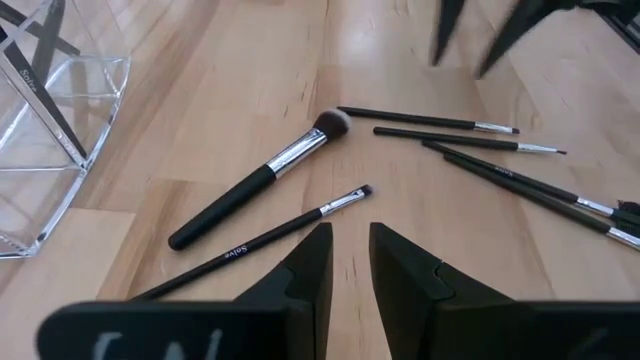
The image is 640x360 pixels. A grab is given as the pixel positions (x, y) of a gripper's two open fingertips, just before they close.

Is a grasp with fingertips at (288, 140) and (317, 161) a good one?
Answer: Yes

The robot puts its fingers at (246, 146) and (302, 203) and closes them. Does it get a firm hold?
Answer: Yes

